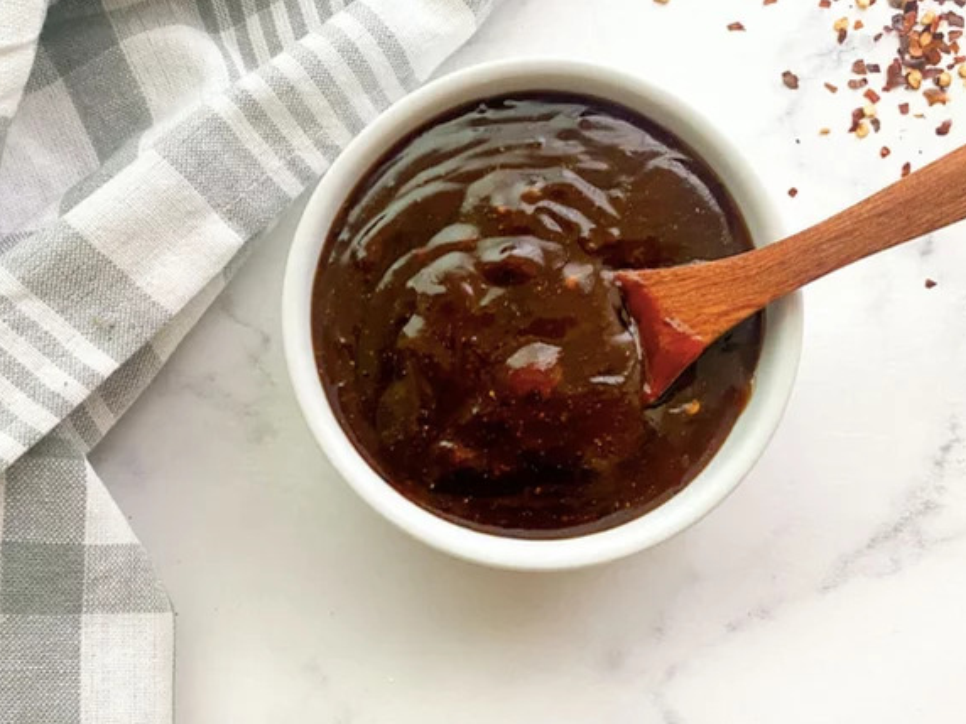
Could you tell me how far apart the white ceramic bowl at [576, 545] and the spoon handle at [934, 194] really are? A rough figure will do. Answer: Approx. 109 millimeters.
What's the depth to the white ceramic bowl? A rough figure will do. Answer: Approx. 445 millimeters.
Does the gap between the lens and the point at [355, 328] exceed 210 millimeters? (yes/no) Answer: Yes.
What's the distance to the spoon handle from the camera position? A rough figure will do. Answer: Approx. 431 millimeters.
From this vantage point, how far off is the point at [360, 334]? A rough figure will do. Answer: Approx. 451 millimeters.
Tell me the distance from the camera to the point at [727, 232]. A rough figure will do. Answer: Approx. 452 millimeters.
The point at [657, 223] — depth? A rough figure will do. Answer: Approx. 448 millimeters.
